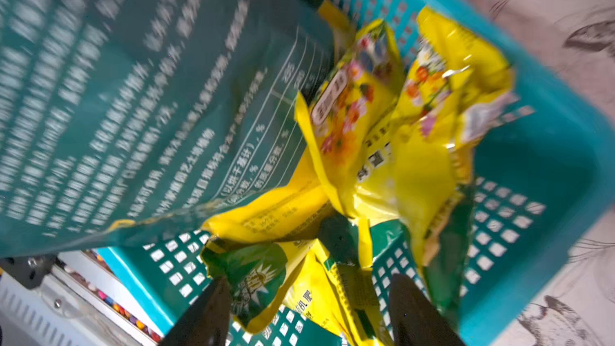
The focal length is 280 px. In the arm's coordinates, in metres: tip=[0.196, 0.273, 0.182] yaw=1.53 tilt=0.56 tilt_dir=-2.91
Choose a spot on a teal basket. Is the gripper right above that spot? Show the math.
Teal basket: at (554, 133)
Spot straight below the gripper: (343, 206)
Error right in the picture ≈ 0.127 m
Error up in the picture ≈ 0.058 m
Picture right, in the arm's axes = (cos(yaw), sin(yaw)) = (cos(1.53), sin(1.53)) = (0.041, 0.999)
Picture up, in the arm's axes = (-sin(yaw), cos(yaw)) = (-0.999, 0.041)
Move = error right * picture right + error up * picture up = 0.127 * (0.041, 0.999) + 0.058 * (-0.999, 0.041) = (-0.053, 0.129) m
New position = tip + move = (0.196, 0.273) + (-0.053, 0.129) = (0.143, 0.402) m
Distance to move = sqrt((-0.053)^2 + 0.129^2) = 0.139 m
Lined up (within 0.02 m)? 0.139 >= 0.02, so no
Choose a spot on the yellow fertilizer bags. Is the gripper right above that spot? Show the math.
Yellow fertilizer bags: at (354, 133)
Spot straight below the gripper: (343, 206)
Error right in the picture ≈ 0.013 m
Error up in the picture ≈ 0.058 m
Picture right, in the arm's axes = (cos(yaw), sin(yaw)) = (cos(1.53), sin(1.53)) = (0.041, 0.999)
Picture up, in the arm's axes = (-sin(yaw), cos(yaw)) = (-0.999, 0.041)
Move = error right * picture right + error up * picture up = 0.013 * (0.041, 0.999) + 0.058 * (-0.999, 0.041) = (-0.057, 0.015) m
New position = tip + move = (0.196, 0.273) + (-0.057, 0.015) = (0.139, 0.288) m
Distance to move = sqrt((-0.057)^2 + 0.015^2) = 0.059 m
Lined up (within 0.02 m)? 0.059 >= 0.02, so no
